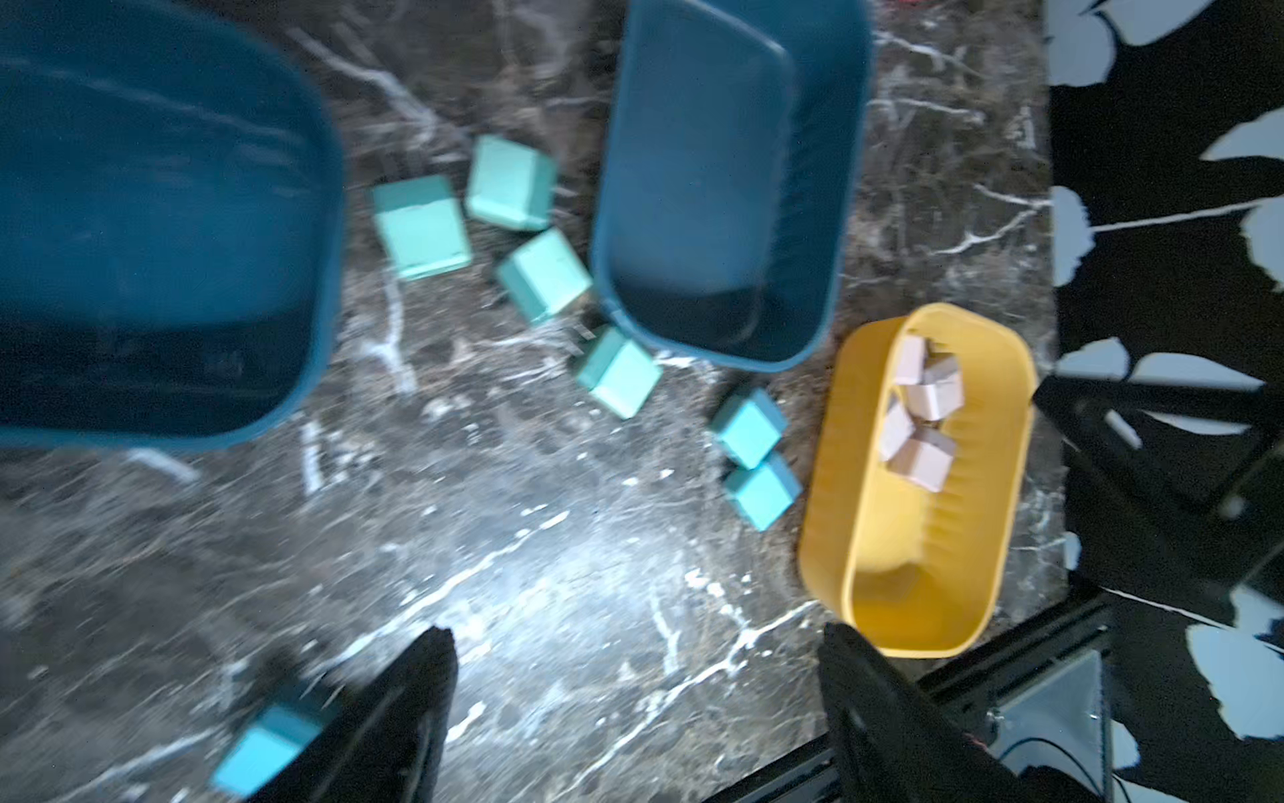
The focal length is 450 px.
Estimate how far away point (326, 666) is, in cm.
26.4
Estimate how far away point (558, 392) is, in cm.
30.1
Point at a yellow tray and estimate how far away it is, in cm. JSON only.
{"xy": [903, 550], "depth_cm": 42.0}
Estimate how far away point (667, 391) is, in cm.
32.9
